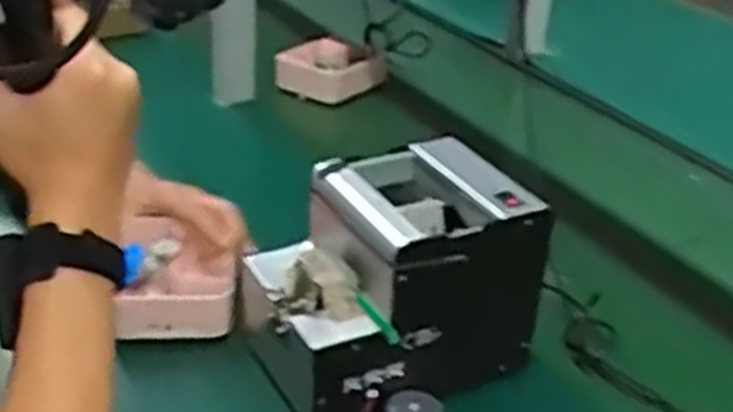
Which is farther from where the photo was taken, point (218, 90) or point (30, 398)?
point (218, 90)

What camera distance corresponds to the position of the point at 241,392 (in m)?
0.734

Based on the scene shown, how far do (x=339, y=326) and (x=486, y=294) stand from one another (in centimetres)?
10.5

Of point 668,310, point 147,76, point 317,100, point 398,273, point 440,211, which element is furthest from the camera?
point 317,100

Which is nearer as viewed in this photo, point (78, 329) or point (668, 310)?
point (78, 329)

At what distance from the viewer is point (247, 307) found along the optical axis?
70.9 cm

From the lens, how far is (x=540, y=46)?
131.8cm

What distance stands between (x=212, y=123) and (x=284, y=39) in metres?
0.135

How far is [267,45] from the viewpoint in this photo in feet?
3.732

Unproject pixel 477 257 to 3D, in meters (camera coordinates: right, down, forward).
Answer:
(0.073, 0.034, 0.630)

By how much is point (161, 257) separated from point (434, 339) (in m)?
0.257

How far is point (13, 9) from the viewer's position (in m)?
0.513

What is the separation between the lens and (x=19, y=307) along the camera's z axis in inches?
20.42

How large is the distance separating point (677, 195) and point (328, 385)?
0.540 m

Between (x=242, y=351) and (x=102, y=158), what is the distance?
0.811 feet

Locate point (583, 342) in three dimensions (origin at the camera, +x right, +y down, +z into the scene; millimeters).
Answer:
(167, 105, 737)

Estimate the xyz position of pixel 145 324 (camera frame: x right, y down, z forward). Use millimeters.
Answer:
(-169, 90, 707)

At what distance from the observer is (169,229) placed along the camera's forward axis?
0.795 m

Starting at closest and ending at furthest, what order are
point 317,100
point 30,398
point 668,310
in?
point 30,398 → point 668,310 → point 317,100

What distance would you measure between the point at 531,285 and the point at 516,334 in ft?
0.133

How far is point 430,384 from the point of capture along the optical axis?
0.667 meters

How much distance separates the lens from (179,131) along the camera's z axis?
43.15 inches

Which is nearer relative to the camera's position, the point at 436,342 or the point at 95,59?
the point at 95,59
